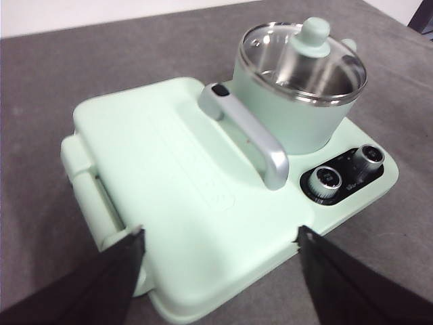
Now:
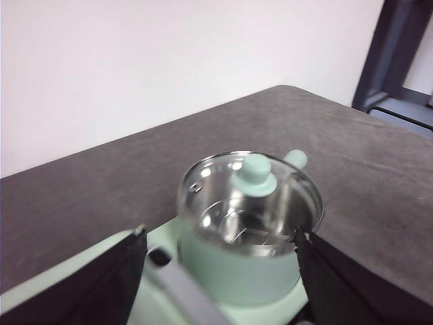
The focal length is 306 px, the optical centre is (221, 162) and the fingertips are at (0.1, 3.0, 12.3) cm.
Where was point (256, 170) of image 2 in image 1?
[316, 30]
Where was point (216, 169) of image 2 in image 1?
[275, 39]
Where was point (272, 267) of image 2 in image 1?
[312, 116]
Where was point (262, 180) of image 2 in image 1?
[319, 42]
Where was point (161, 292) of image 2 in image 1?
[218, 122]
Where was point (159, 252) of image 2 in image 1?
[219, 86]
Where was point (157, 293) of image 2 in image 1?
[215, 122]
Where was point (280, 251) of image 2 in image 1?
[322, 102]
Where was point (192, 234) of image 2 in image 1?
[250, 80]
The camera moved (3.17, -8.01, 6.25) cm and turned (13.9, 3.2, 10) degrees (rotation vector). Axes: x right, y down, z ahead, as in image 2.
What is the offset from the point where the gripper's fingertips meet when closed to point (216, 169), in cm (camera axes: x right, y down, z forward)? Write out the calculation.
Match in image 1: (275, 39)
Lens distortion: small
Without the rotation = (275, 39) rotated by (-13.9, -3.2, -10) degrees = (240, 114)
Shift in y = 114 - 169 = -55 px
Pixels from centre = 114 - 162 = -48 px
Depth = (focal length * move down - pixels from centre * move ahead) / shift = (306 * (-8.01) - (-48) * 6.25) / (-55) = (-2451.06 - (-300)) / (-55) = -2151.06 / (-55) = 39.1 cm
Right of the camera = (x - centre x) * depth / focal length = (216 - 221) * 39.1 / 306 = -0.6 cm
Down from the camera = (y - centre y) * depth / focal length = (169 - 162) * 39.1 / 306 = 0.9 cm
From the fingertips = (right, down, depth) - fingertips = (-0.6, 0.9, 39.1) - (0.1, 3.0, 12.3) = (-0.7, -2.1, 26.8) cm
Would the fingertips close on that exact spot? no
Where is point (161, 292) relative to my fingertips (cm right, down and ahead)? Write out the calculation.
Match in image 1: (218, 122)
Lens distortion: small
Without the rotation = (218, 122) rotated by (-13.9, -3.2, -10) degrees = (200, 199)
Shift in y = 199 - 292 = -93 px
Pixels from centre = 199 - 162 = 37 px
Depth = (focal length * move down - pixels from centre * move ahead) / shift = (306 * (-8.01) - 37 * 6.25) / (-93) = (-2451.06 - 231.25) / (-93) = -2682.31 / (-93) = 28.8 cm
Right of the camera = (x - centre x) * depth / focal length = (161 - 221) * 28.8 / 306 = -5.6 cm
Down from the camera = (y - centre y) * depth / focal length = (292 - 162) * 28.8 / 306 = 12.2 cm
From the fingertips = (right, down, depth) - fingertips = (-5.6, 12.2, 28.8) - (0.1, 3.0, 12.3) = (-5.7, 9.2, 16.5) cm
Would the fingertips close on that exact spot? no
